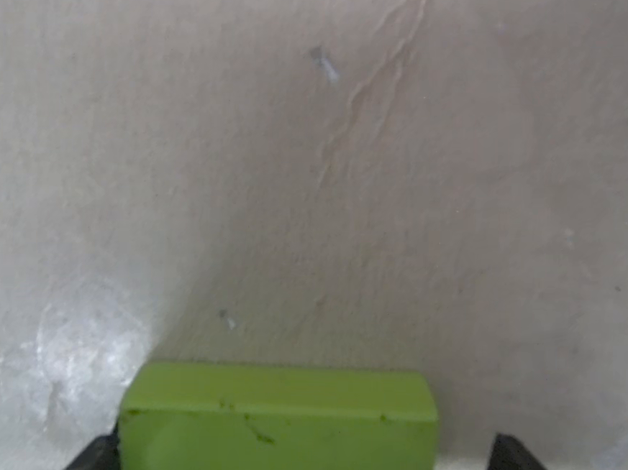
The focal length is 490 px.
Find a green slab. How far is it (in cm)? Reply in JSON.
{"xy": [267, 458], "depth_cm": 9.2}
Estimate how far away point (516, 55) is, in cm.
9.3
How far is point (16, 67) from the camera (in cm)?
9.4
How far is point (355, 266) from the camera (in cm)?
10.1
